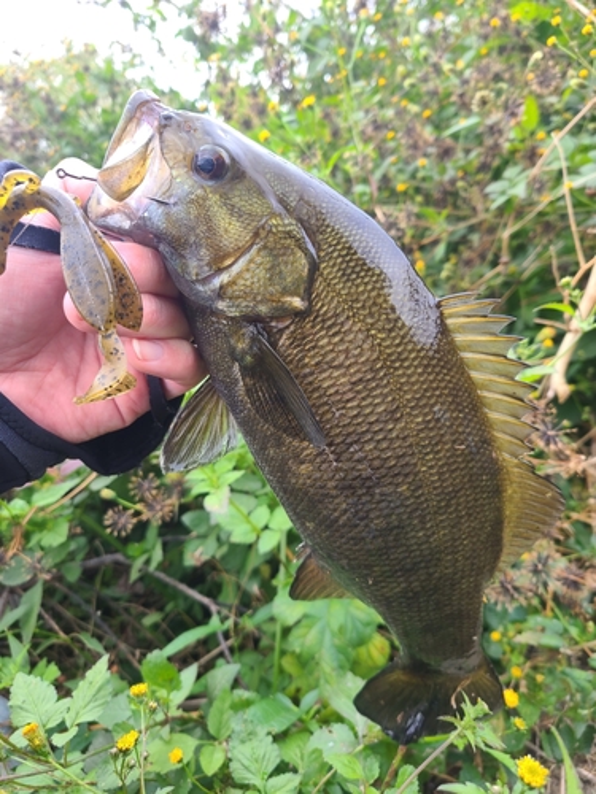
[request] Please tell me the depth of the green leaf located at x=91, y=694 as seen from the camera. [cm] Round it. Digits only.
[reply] 50
